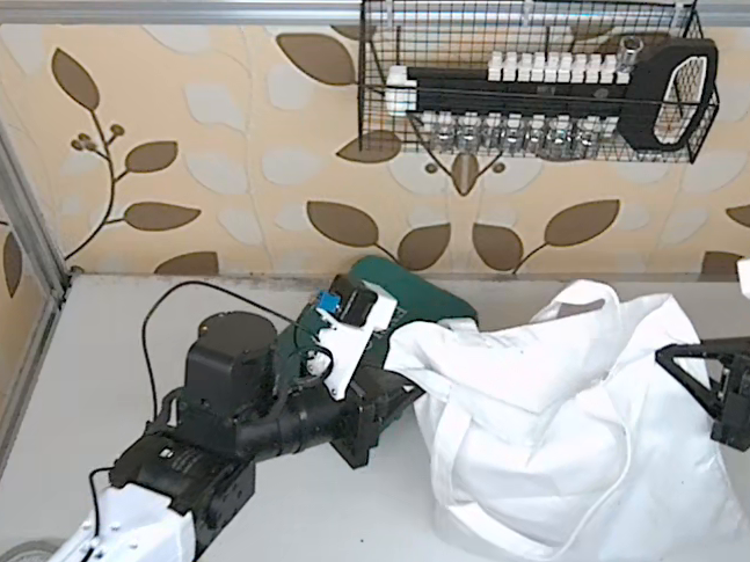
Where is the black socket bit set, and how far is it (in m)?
(661, 95), 0.852 m
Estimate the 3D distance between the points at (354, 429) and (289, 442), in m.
0.051
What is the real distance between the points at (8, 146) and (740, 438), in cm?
94.9
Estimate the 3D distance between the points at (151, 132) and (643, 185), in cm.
64.2
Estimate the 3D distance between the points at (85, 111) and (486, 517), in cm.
69.9
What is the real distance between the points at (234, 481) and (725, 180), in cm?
82.6
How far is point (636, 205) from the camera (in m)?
1.173
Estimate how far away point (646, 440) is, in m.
0.752
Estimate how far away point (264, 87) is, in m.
1.027
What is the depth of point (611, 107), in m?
0.858
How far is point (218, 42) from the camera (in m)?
0.987
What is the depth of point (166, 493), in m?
0.560
